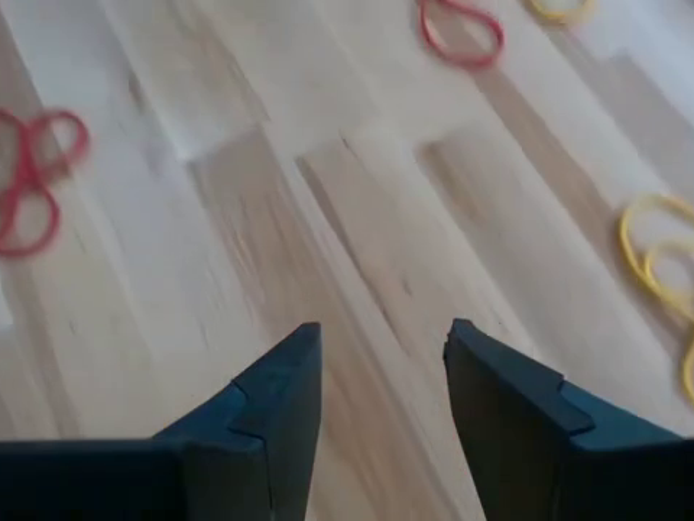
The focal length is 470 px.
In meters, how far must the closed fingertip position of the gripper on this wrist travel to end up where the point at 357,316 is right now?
0.08

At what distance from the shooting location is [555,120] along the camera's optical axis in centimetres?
21.0

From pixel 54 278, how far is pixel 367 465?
0.15m

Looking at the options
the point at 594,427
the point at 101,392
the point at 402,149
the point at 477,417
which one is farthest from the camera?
the point at 402,149

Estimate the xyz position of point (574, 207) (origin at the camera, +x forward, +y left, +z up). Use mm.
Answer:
(199, -97, 23)

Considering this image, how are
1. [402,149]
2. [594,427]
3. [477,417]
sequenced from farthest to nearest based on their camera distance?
1. [402,149]
2. [477,417]
3. [594,427]

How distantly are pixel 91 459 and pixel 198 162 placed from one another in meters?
0.19

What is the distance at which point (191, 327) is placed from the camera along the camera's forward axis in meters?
0.19

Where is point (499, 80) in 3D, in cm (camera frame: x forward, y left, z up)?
(21.5, -7.0, 8.3)

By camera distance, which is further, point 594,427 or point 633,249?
point 633,249

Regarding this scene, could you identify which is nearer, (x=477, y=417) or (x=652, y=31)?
(x=477, y=417)

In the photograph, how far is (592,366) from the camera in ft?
0.60

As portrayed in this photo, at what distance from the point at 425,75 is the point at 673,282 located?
0.451 ft

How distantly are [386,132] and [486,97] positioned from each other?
0.05 meters

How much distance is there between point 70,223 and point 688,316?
0.846ft

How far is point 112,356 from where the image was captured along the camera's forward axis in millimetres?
184

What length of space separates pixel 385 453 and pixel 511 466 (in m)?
0.11

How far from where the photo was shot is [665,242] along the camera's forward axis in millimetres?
195

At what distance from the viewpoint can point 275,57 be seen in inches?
8.58

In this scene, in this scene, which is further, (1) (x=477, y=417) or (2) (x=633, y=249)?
(2) (x=633, y=249)

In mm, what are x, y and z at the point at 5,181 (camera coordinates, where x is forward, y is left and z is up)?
(202, 150, 34)

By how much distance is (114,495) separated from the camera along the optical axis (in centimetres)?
3.5

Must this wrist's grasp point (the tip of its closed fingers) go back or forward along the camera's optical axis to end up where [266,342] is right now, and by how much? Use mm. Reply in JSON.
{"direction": "forward", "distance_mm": 76}

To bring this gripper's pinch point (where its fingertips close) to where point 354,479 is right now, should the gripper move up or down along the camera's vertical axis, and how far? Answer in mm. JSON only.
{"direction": "down", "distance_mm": 62}

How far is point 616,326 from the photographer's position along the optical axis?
0.19m

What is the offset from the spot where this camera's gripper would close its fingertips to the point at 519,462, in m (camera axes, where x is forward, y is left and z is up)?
(-0.040, -0.015, -0.012)

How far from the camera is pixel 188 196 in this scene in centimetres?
20.1
